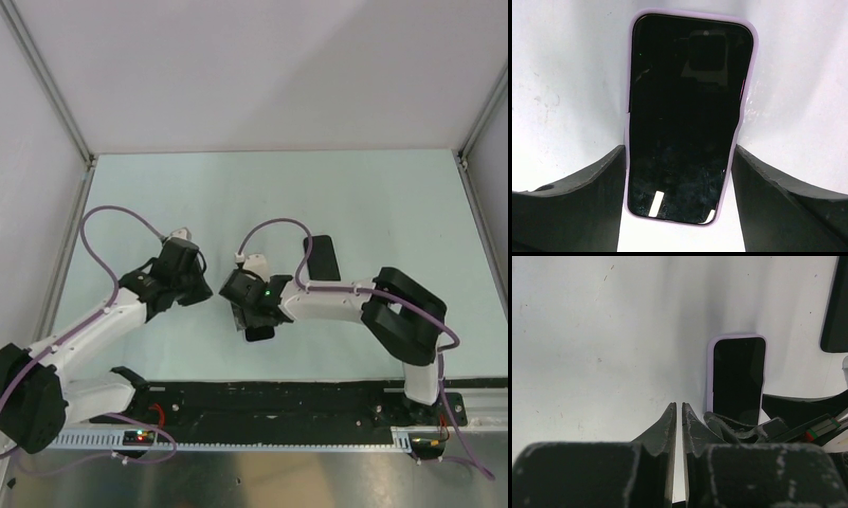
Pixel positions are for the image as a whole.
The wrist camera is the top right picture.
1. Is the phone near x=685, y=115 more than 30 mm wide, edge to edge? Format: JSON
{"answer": true}
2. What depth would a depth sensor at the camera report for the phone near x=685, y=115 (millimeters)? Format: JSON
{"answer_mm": 141}
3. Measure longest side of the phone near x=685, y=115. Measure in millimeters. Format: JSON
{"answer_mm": 157}
